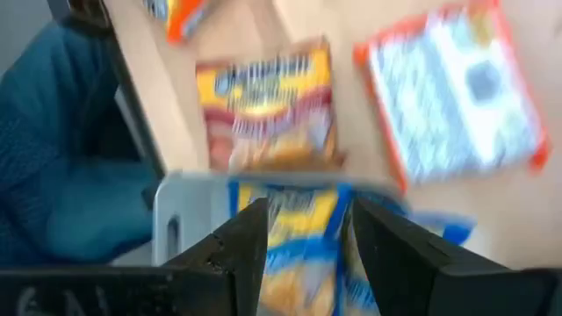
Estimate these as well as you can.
Along the tool axis, the blue-and-yellow packet at [294, 237] sits beyond the tool tip by 7.7 cm.
With respect to the gripper tips, the lateral displacement of the blue-and-yellow packet at [294, 237] is 0.2 cm to the left.
